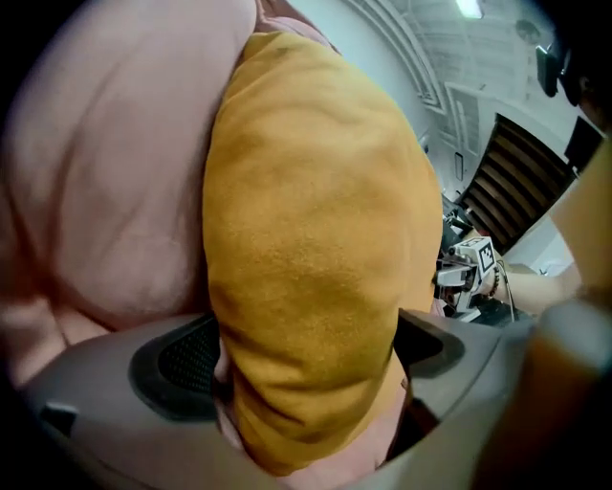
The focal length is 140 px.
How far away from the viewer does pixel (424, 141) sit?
~217.1 centimeters.

